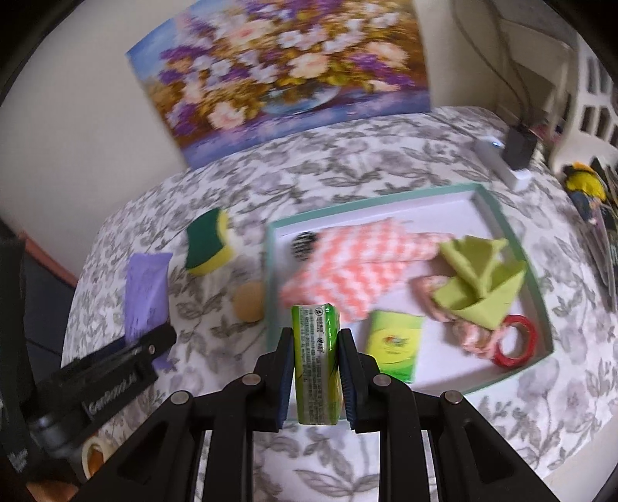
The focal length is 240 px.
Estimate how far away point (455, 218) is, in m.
0.263
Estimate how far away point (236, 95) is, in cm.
37.5
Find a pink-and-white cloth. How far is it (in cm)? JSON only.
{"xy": [347, 266], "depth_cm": 19.9}
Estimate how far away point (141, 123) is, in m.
0.414
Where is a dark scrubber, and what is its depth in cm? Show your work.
Location: (304, 243)
Opposite edges: (296, 259), (309, 231)
Apparent size = √((309 − 296)² + (259 − 231)²) = 31 px
Physical size ≈ 3.3 cm
Distance from the camera = focal length × physical size / apparent size = 240 × 3.3 / 31 = 25.5 cm
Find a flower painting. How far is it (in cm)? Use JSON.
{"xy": [278, 73], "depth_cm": 34.4}
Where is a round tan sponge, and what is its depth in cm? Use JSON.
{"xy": [249, 301], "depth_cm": 26.8}
